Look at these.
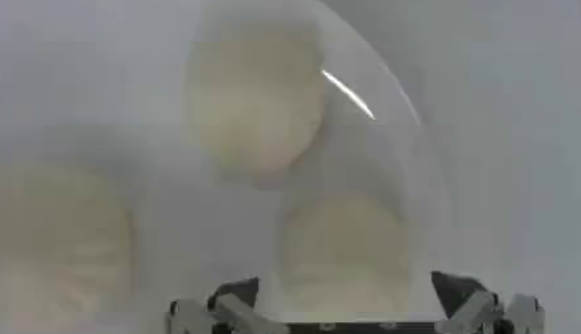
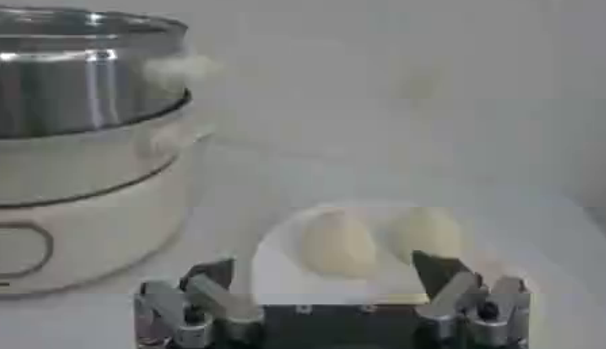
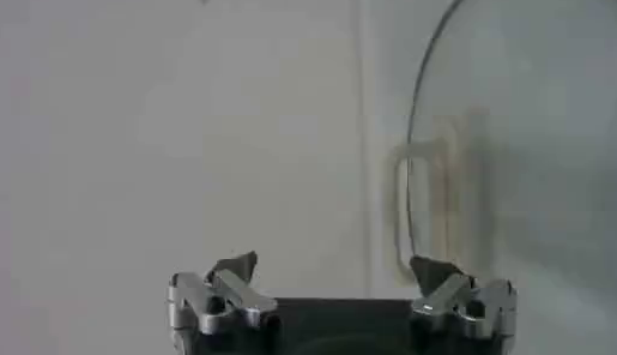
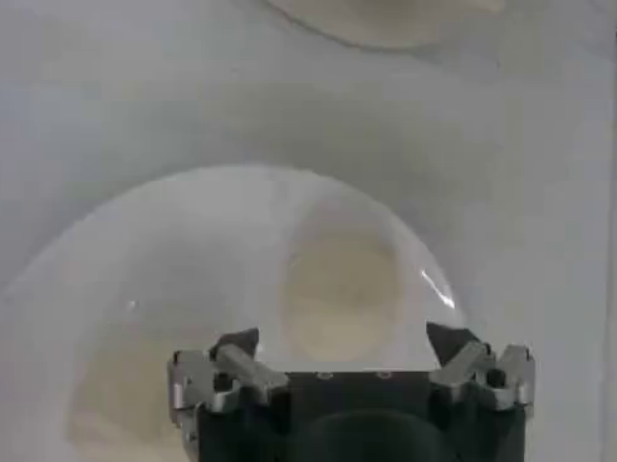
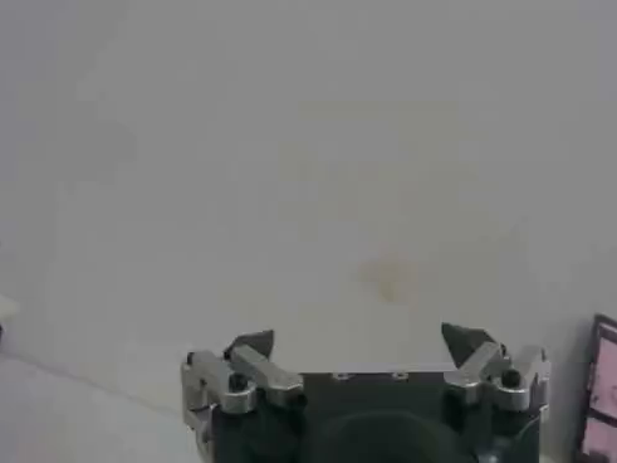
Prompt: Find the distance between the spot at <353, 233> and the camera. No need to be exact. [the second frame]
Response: Looks like 442 mm.

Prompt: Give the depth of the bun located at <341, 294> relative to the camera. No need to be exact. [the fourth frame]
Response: I'd estimate 285 mm.

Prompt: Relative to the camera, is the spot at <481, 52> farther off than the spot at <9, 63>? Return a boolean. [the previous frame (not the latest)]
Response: true

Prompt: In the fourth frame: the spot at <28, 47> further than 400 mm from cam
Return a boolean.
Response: false

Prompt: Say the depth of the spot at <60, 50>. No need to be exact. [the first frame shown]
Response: Roughly 229 mm from the viewpoint.

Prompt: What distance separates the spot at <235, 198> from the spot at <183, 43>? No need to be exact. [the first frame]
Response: Estimated: 91 mm.

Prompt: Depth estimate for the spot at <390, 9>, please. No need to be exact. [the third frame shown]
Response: 433 mm.

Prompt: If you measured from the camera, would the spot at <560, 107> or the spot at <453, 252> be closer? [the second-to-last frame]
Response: The nearer one is the spot at <453, 252>.

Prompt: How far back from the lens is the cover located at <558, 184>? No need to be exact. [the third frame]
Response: I'd estimate 208 mm.

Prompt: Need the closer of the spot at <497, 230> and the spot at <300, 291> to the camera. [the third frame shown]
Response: The spot at <497, 230> is closer.

